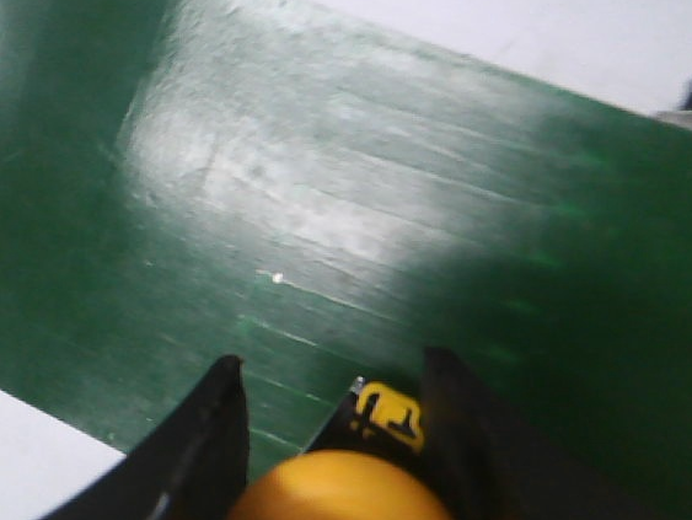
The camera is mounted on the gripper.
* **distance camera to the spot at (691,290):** 16.3 centimeters
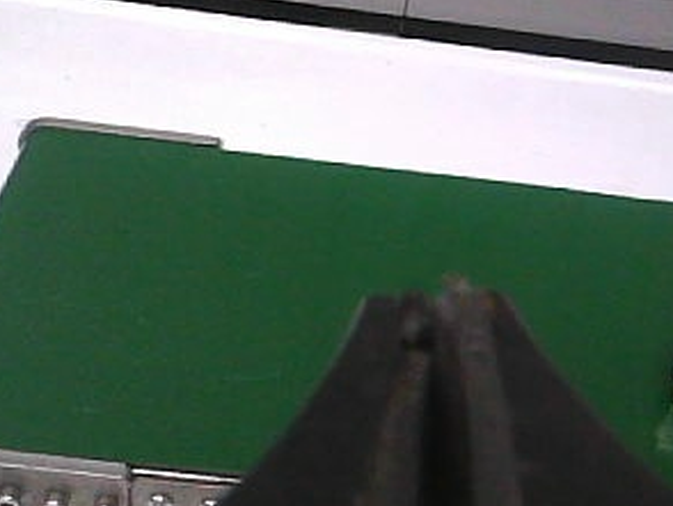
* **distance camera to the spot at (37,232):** 41.8 centimeters
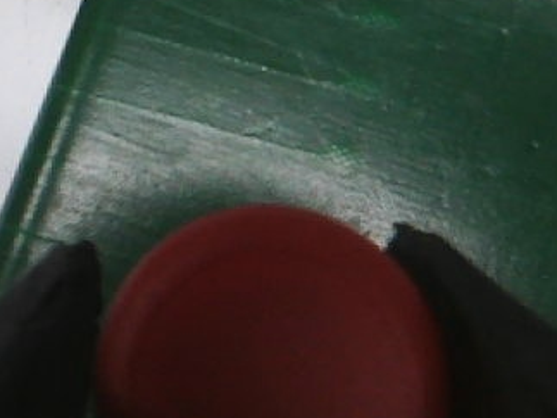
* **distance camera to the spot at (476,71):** 17.2 centimeters
